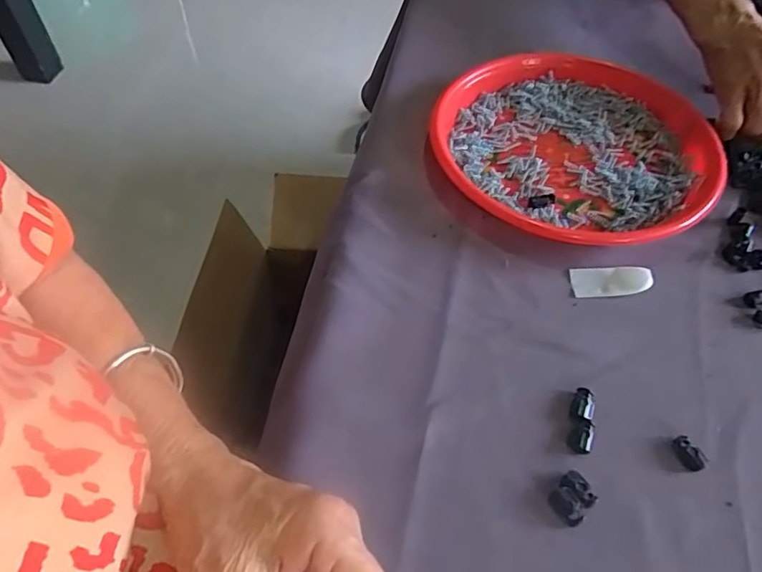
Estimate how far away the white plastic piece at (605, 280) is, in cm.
40.1
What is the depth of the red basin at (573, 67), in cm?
47.3
